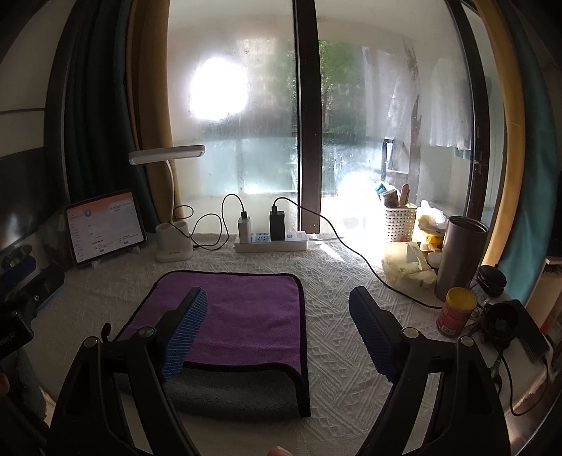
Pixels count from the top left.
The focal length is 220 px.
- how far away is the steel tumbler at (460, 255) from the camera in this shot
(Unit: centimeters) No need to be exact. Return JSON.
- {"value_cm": 26}
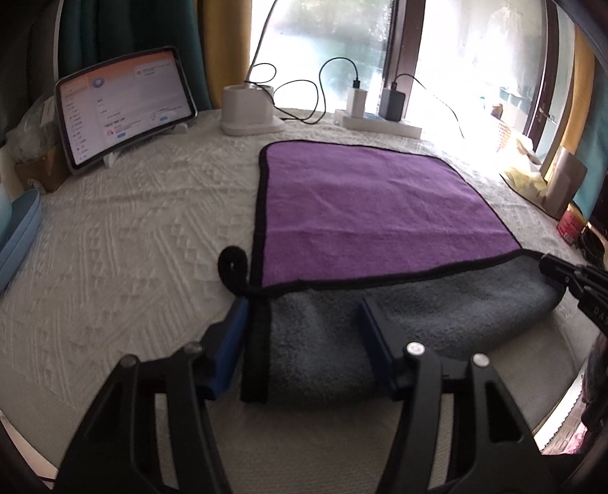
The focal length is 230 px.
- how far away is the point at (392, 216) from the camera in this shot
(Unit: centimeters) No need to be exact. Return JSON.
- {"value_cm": 19}
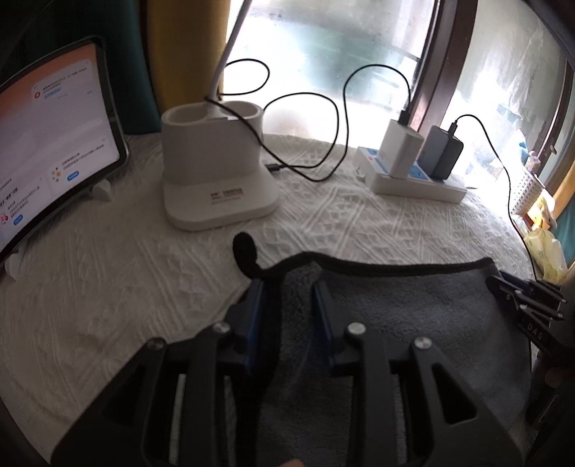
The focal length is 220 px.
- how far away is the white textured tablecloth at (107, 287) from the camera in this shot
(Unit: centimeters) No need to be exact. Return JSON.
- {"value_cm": 11}
